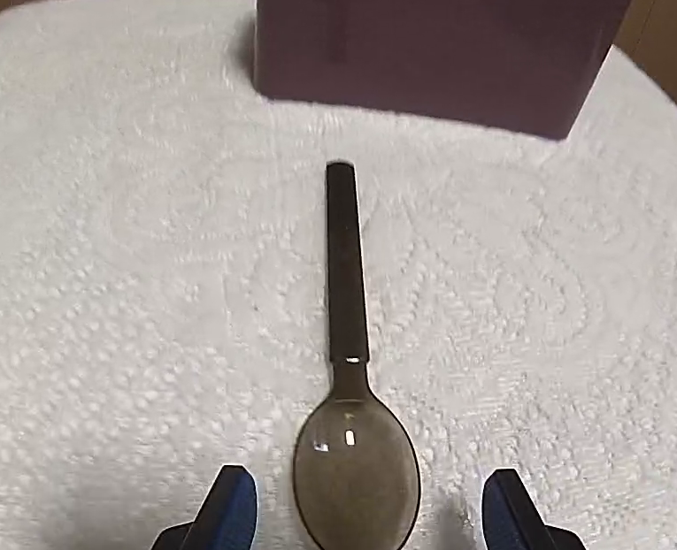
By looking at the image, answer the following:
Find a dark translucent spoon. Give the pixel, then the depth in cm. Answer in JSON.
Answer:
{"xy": [354, 444], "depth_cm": 14.4}

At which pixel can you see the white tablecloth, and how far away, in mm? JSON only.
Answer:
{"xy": [9, 266], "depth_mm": 177}

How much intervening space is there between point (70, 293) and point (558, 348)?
17.3 cm

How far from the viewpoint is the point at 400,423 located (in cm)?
15.5

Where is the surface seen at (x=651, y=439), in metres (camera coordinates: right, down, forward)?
(0.108, 0.054, 0.158)

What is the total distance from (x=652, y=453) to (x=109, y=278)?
0.646 ft

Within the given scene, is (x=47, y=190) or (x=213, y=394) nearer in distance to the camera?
(x=213, y=394)

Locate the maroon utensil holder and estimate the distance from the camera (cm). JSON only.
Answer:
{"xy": [426, 19], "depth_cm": 23.8}

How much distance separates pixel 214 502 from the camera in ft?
0.312

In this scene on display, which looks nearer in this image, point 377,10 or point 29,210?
point 29,210

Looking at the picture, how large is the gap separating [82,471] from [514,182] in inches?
8.57

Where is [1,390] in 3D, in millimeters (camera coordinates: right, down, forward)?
(-106, 33, 143)

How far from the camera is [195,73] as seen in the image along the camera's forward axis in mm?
285

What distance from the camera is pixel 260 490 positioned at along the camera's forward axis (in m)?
0.135

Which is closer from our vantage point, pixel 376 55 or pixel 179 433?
pixel 179 433

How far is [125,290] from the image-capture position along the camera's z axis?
0.176 meters

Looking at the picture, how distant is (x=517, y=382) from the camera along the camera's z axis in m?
0.169

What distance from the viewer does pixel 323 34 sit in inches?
9.63

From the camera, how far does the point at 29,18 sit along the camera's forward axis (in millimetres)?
344

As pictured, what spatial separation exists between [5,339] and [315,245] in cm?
11.6
